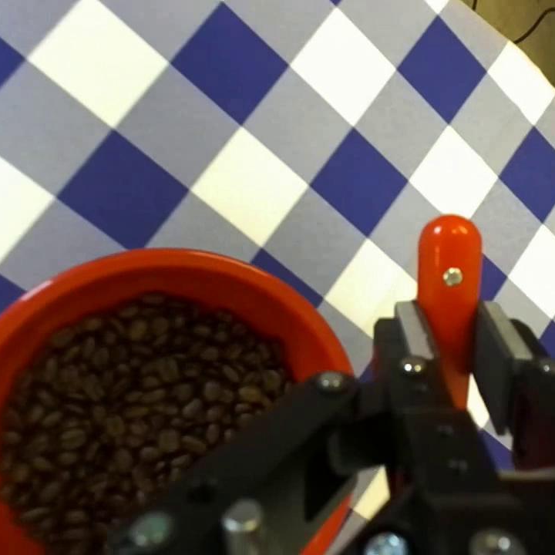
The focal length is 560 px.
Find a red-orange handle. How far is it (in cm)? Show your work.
Pixel: (449, 255)
Opposite edges: (422, 310), (475, 312)
Span in pixels = sqrt((475 - 422)**2 + (312 - 310)**2) = 53 px
True span ~ 1.5 cm
Distance = focal length * true span / span in pixels = 560 * 1.5 / 53 = 15.8 cm
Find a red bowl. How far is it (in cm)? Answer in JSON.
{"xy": [203, 276], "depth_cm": 23.1}
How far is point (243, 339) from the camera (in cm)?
26.9
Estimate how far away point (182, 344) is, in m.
0.26
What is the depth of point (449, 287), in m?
0.16
